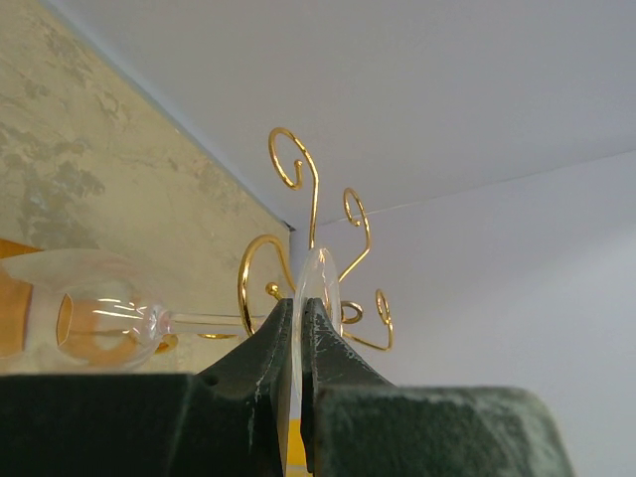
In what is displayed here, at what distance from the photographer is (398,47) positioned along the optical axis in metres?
0.57

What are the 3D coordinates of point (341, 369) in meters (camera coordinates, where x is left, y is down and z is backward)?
(-0.004, 0.027, -0.081)

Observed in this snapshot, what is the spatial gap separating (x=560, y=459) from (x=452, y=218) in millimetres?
900

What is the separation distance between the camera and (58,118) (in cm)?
45.7

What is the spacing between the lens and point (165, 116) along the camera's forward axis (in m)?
0.64

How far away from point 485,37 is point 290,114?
0.33 meters

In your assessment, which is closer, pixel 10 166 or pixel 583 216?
pixel 10 166

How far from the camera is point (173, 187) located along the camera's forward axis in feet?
2.04

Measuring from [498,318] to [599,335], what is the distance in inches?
6.63

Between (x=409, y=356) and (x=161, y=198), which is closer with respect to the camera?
(x=161, y=198)

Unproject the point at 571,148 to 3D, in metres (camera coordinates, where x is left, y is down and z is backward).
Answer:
(-0.504, -0.189, -0.774)

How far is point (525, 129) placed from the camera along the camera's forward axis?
0.72 m

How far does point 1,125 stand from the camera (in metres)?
0.40

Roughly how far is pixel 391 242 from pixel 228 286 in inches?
16.01

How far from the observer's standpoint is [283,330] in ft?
0.35

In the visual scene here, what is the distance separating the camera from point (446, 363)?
76.6 centimetres

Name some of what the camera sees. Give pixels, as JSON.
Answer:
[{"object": "clear wine glass", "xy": [94, 323]}]

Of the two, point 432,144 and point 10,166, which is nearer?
point 10,166
